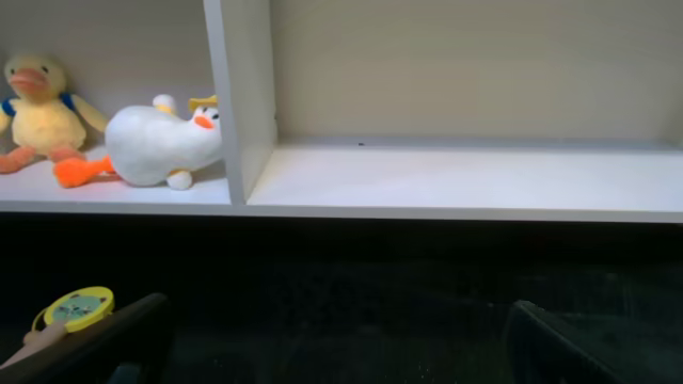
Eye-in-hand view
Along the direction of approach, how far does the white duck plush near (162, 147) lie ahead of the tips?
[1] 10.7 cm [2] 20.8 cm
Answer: [2] 20.8 cm
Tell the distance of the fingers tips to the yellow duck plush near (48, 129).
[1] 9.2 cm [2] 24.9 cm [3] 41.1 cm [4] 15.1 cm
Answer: [3] 41.1 cm
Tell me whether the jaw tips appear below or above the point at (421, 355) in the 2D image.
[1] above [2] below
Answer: [1] above
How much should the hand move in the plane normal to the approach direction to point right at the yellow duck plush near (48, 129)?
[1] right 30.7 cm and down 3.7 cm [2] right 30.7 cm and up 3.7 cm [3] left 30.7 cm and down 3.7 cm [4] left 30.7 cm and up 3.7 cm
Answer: [3] left 30.7 cm and down 3.7 cm
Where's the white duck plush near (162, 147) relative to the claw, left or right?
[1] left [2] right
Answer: [1] left
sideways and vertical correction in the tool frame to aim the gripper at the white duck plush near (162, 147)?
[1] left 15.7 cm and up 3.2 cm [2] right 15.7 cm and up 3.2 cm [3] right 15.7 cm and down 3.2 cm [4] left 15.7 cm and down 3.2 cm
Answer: [4] left 15.7 cm and down 3.2 cm
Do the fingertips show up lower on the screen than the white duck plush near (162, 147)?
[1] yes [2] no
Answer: [1] yes
